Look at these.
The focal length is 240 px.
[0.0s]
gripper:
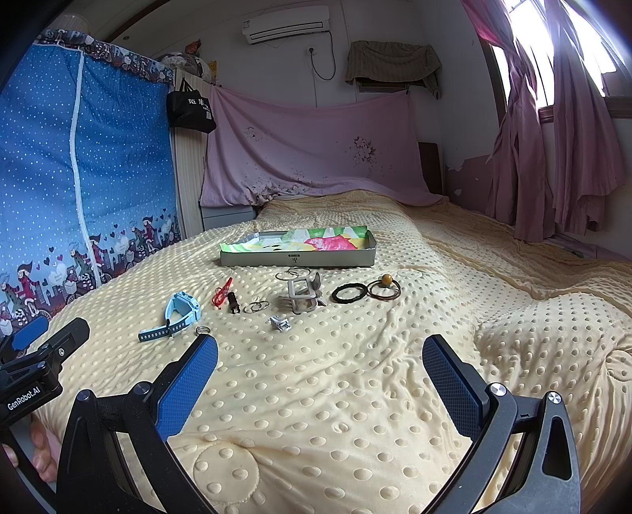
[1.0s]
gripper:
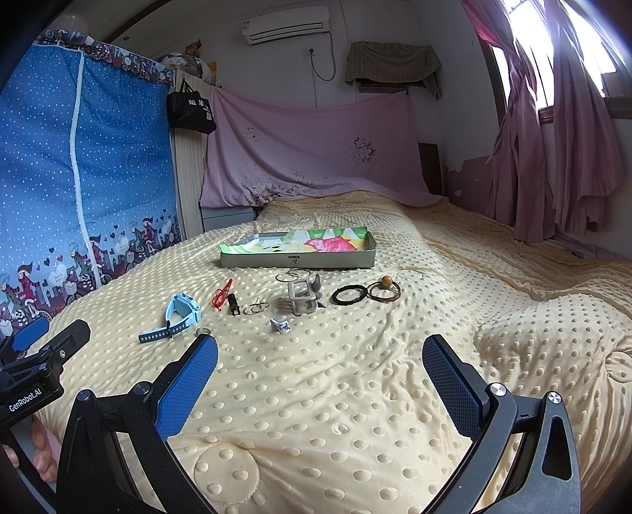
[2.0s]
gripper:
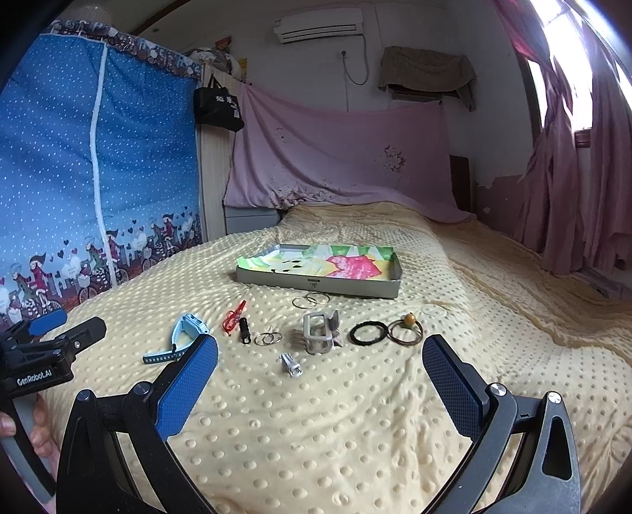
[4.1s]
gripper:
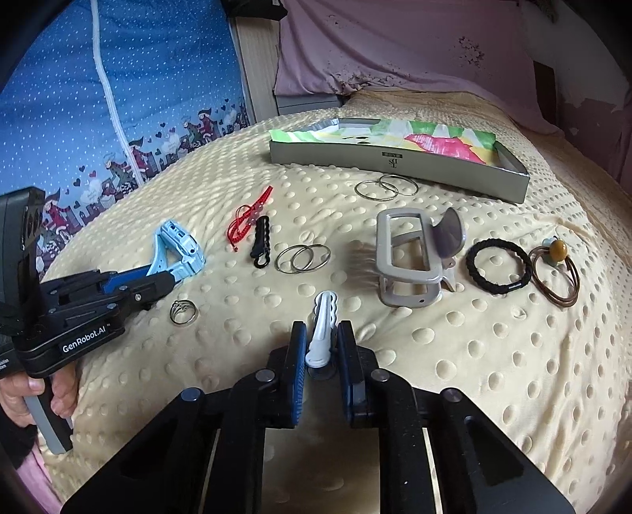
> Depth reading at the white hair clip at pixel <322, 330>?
118 mm
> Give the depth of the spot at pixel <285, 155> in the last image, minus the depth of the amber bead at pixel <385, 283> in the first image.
-78 mm
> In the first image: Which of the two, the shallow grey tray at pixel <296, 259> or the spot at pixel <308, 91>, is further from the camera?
The spot at pixel <308, 91>
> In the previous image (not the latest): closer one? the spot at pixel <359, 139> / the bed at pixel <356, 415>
The bed at pixel <356, 415>
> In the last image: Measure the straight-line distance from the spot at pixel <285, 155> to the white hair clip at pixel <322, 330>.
272 mm
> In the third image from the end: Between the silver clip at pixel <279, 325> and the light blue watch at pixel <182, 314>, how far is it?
176 mm
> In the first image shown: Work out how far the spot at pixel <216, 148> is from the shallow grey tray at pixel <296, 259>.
1658 mm
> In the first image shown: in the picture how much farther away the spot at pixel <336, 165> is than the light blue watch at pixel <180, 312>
1444 mm
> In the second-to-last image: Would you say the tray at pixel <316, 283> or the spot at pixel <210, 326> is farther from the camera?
The tray at pixel <316, 283>
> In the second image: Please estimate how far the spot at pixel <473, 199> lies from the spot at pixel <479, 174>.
191 mm
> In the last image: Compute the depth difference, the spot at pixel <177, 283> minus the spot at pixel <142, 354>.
54 mm
